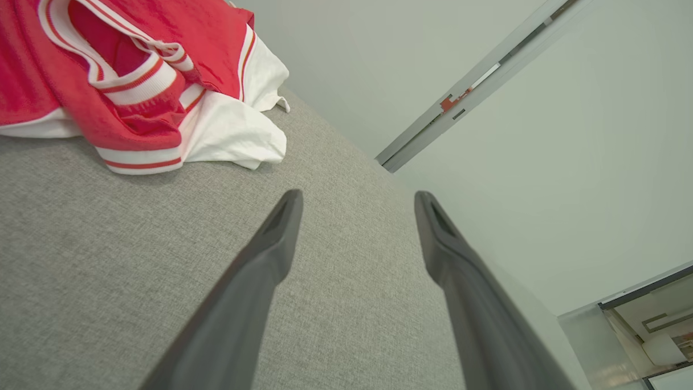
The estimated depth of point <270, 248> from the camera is 7.9cm.
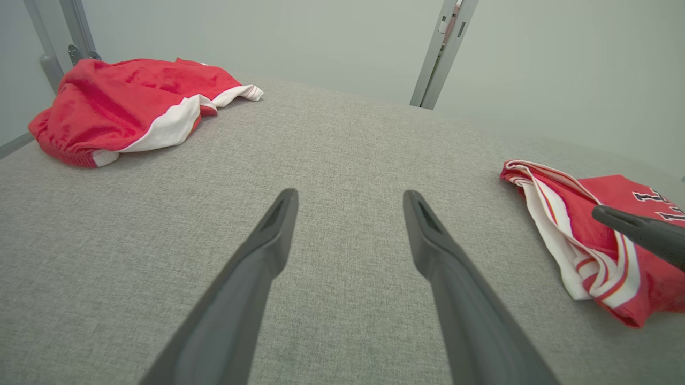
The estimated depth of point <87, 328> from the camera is 14.4cm.
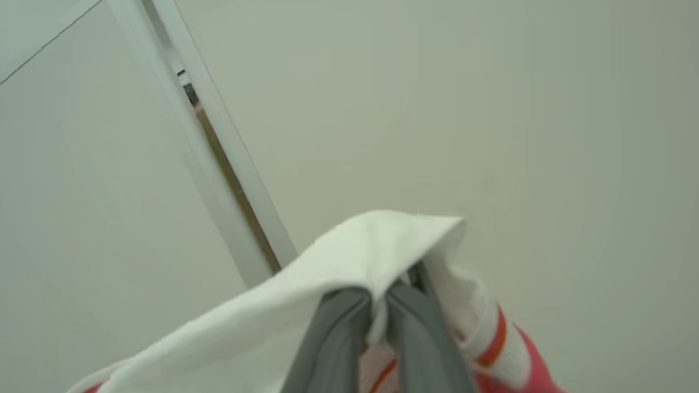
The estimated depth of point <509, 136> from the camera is 38.6cm.
